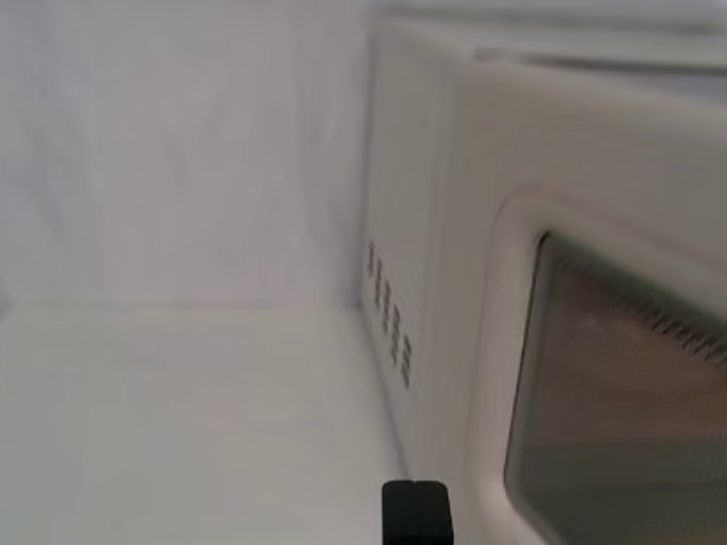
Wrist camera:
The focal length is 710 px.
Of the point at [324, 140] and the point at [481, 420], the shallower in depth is the point at [481, 420].
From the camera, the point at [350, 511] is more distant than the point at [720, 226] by 8 inches.
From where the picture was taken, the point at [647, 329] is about 9 inches away.
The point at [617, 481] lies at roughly 10 inches from the camera.
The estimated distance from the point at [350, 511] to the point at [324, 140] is 12 inches.
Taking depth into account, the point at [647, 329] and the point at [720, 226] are 2 inches apart.
